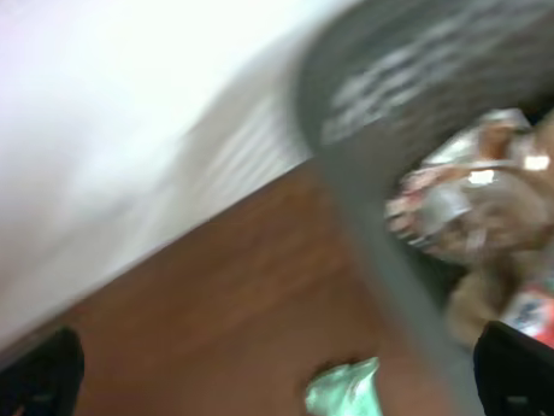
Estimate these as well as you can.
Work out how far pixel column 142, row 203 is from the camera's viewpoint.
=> 46.1 cm
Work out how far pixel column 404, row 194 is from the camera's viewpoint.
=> 41.4 cm
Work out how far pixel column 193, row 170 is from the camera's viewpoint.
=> 45.1 cm
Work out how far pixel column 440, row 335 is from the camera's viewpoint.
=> 18.3 cm
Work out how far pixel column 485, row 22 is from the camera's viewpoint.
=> 27.8 cm
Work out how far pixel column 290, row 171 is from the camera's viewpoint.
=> 54.1 cm
